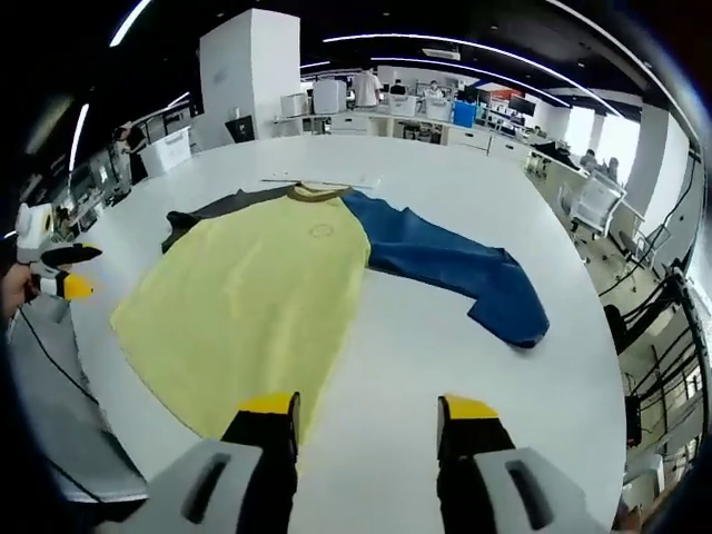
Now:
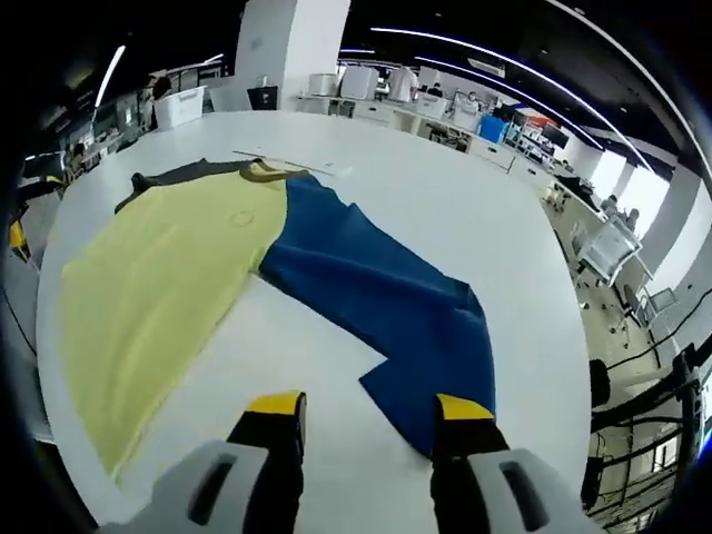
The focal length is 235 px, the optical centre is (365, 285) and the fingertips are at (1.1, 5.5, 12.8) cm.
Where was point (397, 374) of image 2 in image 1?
[486, 307]
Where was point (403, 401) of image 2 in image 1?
[496, 321]
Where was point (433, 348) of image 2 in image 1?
[499, 289]
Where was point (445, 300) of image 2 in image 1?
[494, 260]
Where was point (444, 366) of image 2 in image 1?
[510, 297]
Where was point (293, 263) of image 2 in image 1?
[394, 253]
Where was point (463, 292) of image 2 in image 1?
[502, 253]
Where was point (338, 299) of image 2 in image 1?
[433, 271]
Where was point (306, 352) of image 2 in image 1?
[429, 307]
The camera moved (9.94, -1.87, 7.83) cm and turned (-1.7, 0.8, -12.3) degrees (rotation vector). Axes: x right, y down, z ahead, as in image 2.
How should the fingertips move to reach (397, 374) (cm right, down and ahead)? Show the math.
Match in image 1: (486, 307)
Lens distortion: too large to triangulate
Depth by eye: about 15.6 cm
Right of the camera: about 2.2 cm
Down from the camera: about 6.3 cm
Offset = (right, down, depth) - fingertips = (2.2, 6.3, 15.6) - (1.1, 5.5, 12.8) = (1.1, 0.8, 2.8) cm
Between the fingers? no
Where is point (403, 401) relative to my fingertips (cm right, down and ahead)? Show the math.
Match in image 1: (496, 321)
Lens distortion: too large to triangulate
Depth by eye: about 14.3 cm
Right of the camera: about 2.6 cm
Down from the camera: about 7.8 cm
Offset = (right, down, depth) - fingertips = (2.6, 7.8, 14.3) - (1.1, 5.5, 12.8) = (1.5, 2.3, 1.5) cm
Between the fingers? no
